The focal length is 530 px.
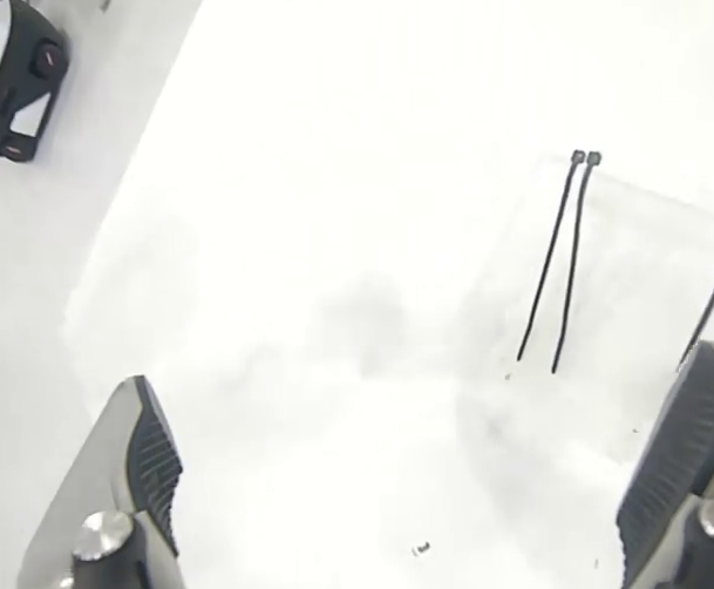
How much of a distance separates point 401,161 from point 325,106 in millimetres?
90

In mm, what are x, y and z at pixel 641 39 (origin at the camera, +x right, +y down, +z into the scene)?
(134, -117, 243)

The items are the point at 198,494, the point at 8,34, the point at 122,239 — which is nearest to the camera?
the point at 198,494

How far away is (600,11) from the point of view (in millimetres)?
260

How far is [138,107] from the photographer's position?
7.155 ft

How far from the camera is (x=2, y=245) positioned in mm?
2898

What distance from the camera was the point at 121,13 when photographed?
239.4 centimetres

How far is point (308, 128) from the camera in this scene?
38.9 cm

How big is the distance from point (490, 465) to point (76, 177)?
259.4 cm

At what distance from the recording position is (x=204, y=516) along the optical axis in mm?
377

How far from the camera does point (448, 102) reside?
1.023 feet

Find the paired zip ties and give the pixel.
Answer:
(549, 255)

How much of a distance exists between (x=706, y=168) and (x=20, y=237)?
122.64 inches

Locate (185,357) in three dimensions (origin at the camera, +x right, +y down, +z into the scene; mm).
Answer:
(-134, 53, 430)

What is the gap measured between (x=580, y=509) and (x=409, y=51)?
11.16 inches

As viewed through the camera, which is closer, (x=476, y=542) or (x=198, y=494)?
(x=476, y=542)

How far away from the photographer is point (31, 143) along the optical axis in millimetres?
2717
